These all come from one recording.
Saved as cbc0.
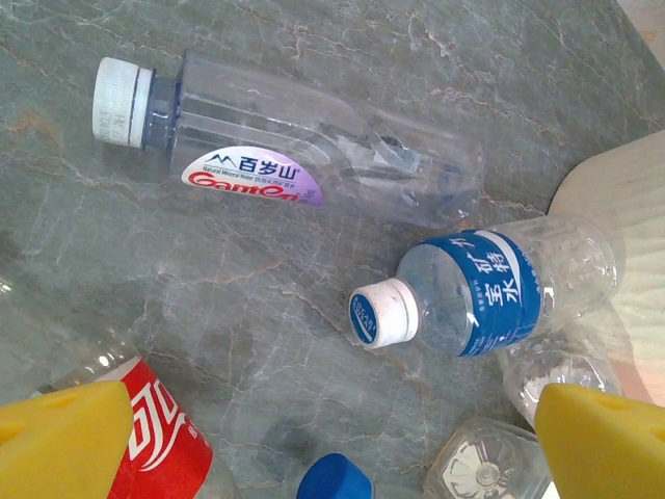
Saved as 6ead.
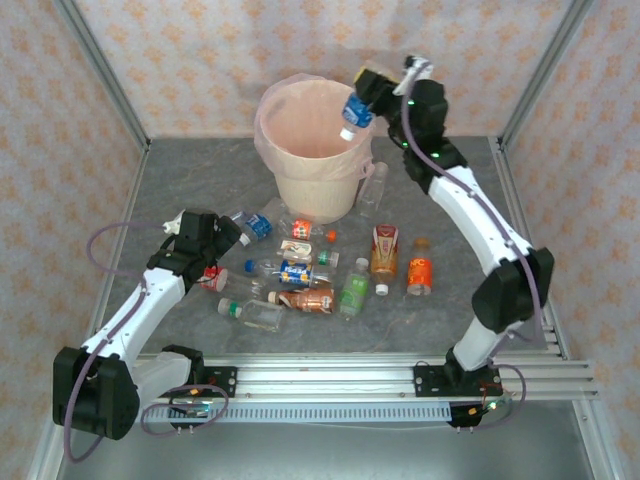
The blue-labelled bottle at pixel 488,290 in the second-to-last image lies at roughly 19.1 cm from the camera.
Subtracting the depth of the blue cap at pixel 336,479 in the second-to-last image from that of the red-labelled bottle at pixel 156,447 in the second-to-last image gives -4.1 cm.
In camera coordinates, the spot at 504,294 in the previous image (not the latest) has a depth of 19.4 cm.
